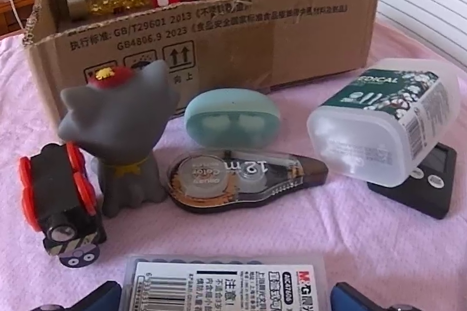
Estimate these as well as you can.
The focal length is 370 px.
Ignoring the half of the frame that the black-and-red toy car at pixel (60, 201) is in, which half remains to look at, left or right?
right

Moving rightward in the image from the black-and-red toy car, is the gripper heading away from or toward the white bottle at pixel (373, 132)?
toward

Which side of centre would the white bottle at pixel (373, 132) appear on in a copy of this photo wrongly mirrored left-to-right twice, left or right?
right

